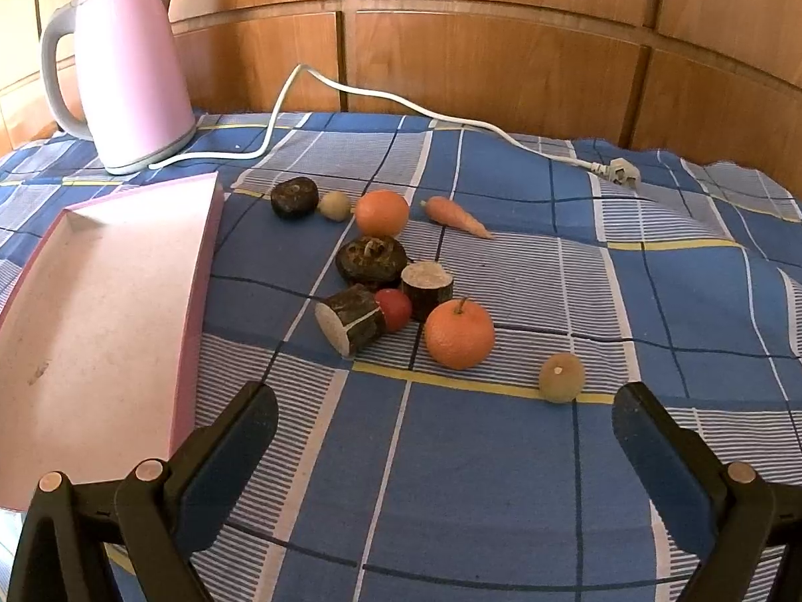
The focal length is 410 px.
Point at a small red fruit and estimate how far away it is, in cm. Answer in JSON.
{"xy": [395, 307], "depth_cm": 22.9}
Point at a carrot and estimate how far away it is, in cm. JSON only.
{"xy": [439, 210], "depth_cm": 32.1}
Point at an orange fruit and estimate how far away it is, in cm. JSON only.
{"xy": [458, 331], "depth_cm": 20.5}
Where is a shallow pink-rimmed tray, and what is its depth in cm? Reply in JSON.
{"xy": [100, 355], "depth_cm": 18.7}
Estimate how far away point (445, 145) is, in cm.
41.7
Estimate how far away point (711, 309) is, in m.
0.267
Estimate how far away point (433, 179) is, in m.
0.383
